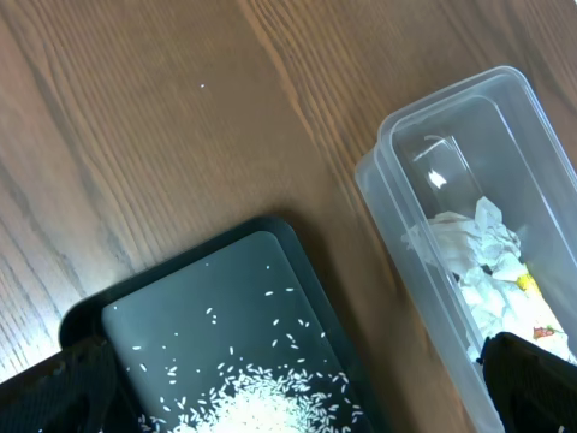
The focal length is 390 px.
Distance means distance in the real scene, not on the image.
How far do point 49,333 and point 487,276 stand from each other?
14.54 inches

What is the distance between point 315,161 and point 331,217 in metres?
0.054

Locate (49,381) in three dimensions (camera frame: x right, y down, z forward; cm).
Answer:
(-4.4, 3.1, 7.2)

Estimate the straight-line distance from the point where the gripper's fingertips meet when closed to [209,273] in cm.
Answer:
24.8

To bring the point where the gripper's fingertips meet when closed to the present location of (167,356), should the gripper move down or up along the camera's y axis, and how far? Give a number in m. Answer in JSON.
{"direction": "down", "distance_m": 0.081}

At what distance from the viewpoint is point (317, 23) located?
38.1cm

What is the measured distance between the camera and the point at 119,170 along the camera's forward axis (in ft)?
1.103

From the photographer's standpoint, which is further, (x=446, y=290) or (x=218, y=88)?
(x=218, y=88)

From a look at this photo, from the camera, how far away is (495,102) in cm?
31.4

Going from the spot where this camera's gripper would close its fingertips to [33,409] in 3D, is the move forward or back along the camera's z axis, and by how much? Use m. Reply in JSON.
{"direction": "back", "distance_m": 0.027}

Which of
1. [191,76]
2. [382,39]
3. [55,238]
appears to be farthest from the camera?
[382,39]

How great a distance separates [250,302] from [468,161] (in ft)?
0.799

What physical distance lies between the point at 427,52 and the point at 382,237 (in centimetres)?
19.9

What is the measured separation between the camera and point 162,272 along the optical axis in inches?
12.87

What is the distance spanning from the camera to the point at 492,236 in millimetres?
333

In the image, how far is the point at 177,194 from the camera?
341 mm

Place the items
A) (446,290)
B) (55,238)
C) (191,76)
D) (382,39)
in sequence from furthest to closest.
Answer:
(382,39) → (191,76) → (55,238) → (446,290)

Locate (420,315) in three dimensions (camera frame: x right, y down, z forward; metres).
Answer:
(0.123, 0.093, 0.362)

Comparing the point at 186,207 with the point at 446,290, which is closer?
the point at 446,290

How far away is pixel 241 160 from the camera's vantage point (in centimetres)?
35.4

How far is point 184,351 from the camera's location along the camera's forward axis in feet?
1.064

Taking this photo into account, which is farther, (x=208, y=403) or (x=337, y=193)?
(x=337, y=193)

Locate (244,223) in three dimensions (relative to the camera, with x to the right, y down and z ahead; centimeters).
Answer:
(-3.8, 0.6, 34.1)

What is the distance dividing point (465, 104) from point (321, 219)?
6.03 inches

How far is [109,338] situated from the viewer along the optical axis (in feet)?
1.041

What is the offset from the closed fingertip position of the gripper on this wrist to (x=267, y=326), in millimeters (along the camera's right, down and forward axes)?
(-19, 61, 241)

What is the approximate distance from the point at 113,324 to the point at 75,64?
225mm
